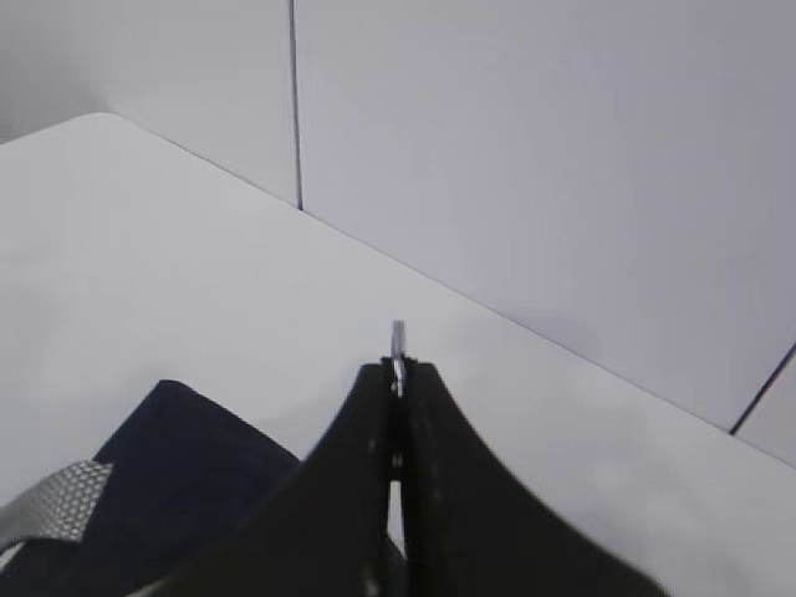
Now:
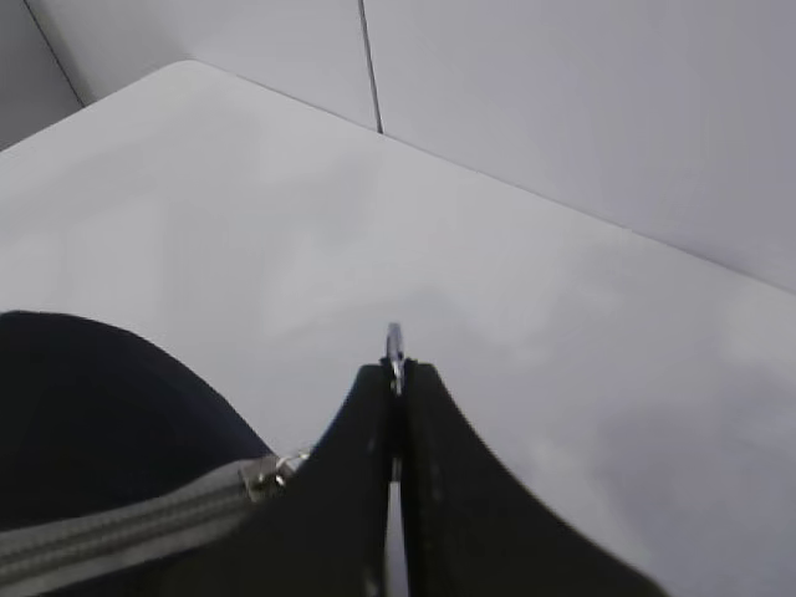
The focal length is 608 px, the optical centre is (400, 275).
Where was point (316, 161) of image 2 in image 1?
[235, 229]
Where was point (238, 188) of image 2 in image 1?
[152, 249]
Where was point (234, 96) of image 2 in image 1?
[152, 155]
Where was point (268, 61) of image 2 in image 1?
[192, 128]
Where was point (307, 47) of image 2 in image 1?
[236, 123]
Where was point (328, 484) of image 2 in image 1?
on the gripper
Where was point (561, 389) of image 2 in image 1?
hidden
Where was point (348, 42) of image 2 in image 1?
[279, 125]
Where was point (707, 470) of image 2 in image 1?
hidden
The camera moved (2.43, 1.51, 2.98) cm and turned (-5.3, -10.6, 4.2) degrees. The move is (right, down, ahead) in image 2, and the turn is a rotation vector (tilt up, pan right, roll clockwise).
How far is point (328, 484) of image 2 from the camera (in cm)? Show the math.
Same point in image 1: it moves with the camera, so can't triangulate
Depth by eye ≈ 7.7 cm
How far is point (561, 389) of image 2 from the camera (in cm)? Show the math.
Same point in image 1: hidden, so can't triangulate
Depth by eye ≈ 35.7 cm
